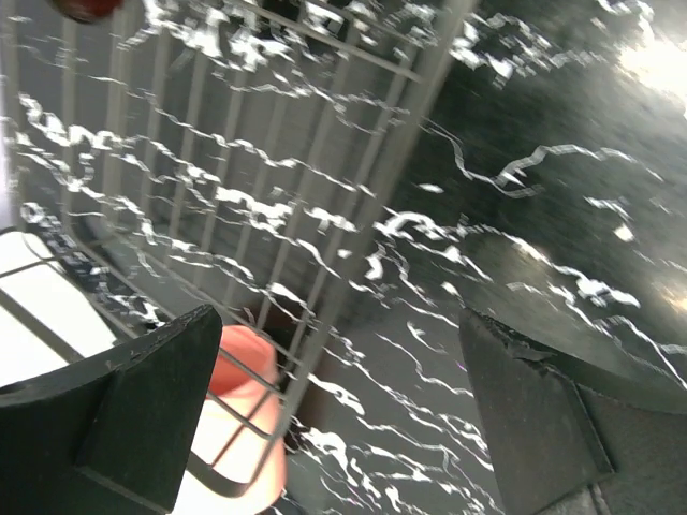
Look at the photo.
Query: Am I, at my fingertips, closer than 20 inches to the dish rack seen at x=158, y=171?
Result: Yes.
